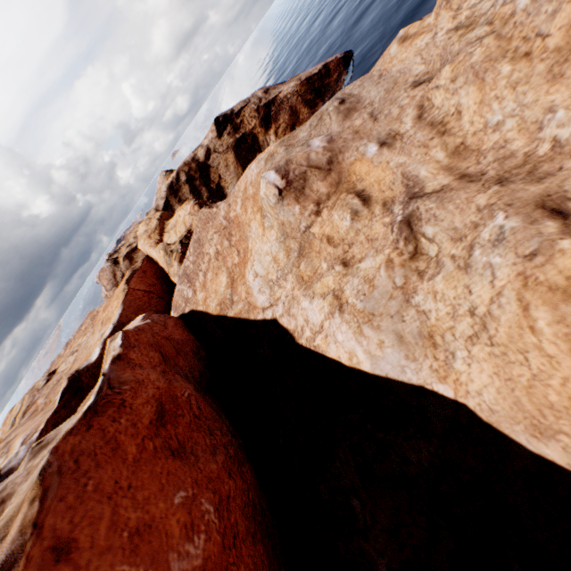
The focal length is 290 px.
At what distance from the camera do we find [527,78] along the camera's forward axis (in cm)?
900

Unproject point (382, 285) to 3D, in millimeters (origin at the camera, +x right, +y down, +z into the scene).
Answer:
(3626, 17, 10695)

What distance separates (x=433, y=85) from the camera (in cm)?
1172

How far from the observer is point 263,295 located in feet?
56.6

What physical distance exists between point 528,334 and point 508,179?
4.87m

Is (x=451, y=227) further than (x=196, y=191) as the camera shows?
No

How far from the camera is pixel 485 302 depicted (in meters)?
7.64

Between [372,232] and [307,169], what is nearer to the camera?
[372,232]

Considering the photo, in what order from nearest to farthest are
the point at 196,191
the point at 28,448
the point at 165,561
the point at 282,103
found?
the point at 165,561 < the point at 28,448 < the point at 282,103 < the point at 196,191

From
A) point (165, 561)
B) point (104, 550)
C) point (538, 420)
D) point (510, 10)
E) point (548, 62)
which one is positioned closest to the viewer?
point (104, 550)

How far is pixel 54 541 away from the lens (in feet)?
18.0

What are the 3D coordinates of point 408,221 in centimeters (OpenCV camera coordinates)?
(447, -233, 1041)

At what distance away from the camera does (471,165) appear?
397 inches

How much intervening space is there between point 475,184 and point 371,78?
9.87 meters

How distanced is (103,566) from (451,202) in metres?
12.8

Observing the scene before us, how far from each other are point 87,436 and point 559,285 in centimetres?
1234

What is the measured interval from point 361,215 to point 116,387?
1191cm

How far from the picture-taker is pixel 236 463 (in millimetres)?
11242

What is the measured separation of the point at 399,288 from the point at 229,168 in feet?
130

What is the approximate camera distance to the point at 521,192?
8.04 m

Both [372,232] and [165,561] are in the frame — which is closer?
[165,561]

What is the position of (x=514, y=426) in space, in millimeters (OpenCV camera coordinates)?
(5692, 3495, 7102)

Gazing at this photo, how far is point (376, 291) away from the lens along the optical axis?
10.8 m
